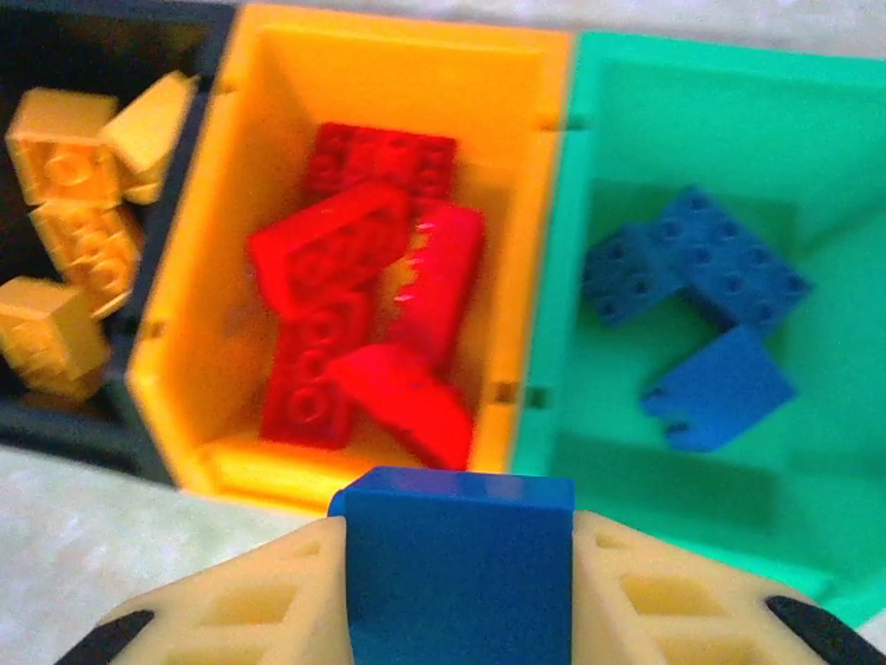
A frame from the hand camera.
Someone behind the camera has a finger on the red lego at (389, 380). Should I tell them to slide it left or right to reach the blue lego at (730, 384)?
Right.

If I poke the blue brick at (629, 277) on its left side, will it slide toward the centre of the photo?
No.

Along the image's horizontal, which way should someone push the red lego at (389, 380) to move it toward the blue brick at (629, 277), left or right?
Right.

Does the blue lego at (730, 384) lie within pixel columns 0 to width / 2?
No.

